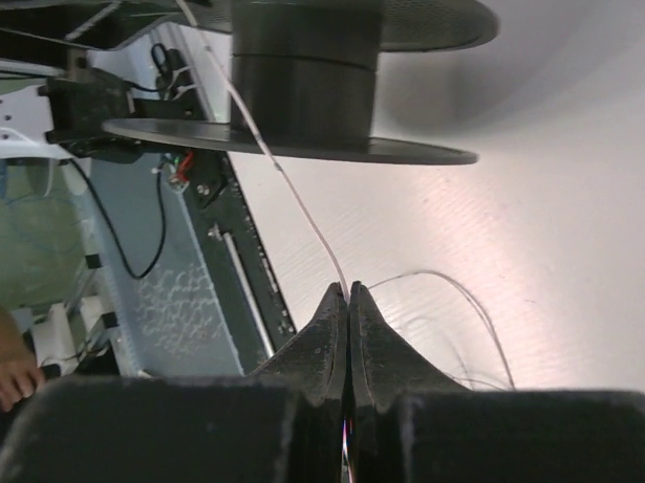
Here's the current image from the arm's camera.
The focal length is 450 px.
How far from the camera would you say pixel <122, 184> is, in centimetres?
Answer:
76.8
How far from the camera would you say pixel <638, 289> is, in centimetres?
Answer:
23.5
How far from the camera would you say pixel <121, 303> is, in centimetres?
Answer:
84.3
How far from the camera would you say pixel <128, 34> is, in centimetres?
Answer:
23.6
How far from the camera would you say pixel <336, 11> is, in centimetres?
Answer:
20.5
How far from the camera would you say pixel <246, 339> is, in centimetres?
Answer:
53.6
